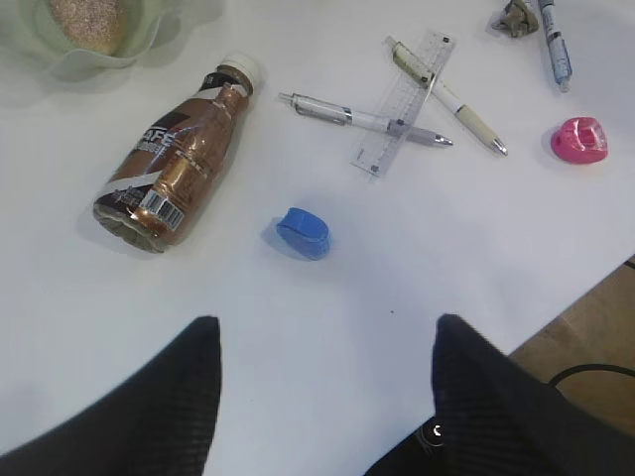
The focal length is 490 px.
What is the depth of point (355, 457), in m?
0.32
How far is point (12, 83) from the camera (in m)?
0.40
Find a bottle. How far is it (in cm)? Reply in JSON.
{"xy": [149, 202], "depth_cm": 30.8}
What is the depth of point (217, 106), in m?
0.35
